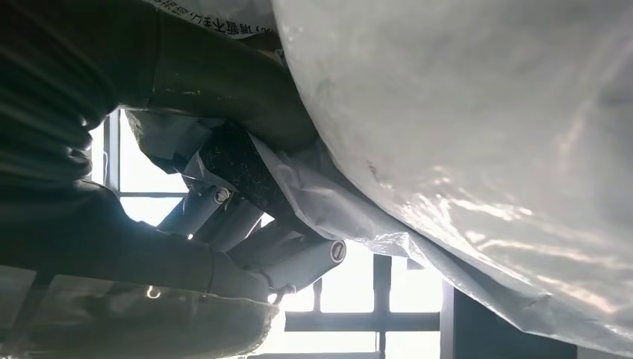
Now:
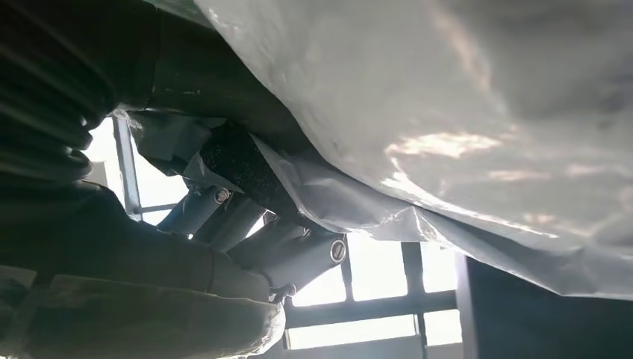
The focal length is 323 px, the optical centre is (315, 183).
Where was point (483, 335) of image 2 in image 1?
[459, 357]
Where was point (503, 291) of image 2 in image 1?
[478, 324]
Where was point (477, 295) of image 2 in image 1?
[459, 325]
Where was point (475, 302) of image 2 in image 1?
[457, 330]
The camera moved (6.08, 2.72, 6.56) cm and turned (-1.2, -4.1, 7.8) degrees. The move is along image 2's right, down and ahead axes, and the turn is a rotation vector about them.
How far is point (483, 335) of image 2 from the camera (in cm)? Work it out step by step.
Same point in image 1: (459, 357)
Lens distortion: small
Without the rotation = (459, 357) rotated by (1.2, 4.1, -7.8) degrees = (509, 332)
Shift in x = 509 - 483 = 26 px
Pixels from centre = 509 - 315 = 194 px
Depth = (focal length * move right - pixels from centre * move ahead) / shift = (323 * 6.08 - 194 * 6.56) / 26 = (1963.84 - 1272.64) / 26 = 691.2 / 26 = 26.6 cm
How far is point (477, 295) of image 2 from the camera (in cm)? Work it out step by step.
Same point in image 1: (459, 325)
Lens distortion: small
Without the rotation = (459, 325) rotated by (1.2, 4.1, -7.8) degrees = (505, 299)
Shift in x = 505 - 477 = 28 px
Pixels from centre = 505 - 315 = 190 px
Depth = (focal length * move right - pixels from centre * move ahead) / shift = (323 * 6.08 - 190 * 6.56) / 28 = (1963.84 - 1246.4) / 28 = 717.44 / 28 = 25.6 cm
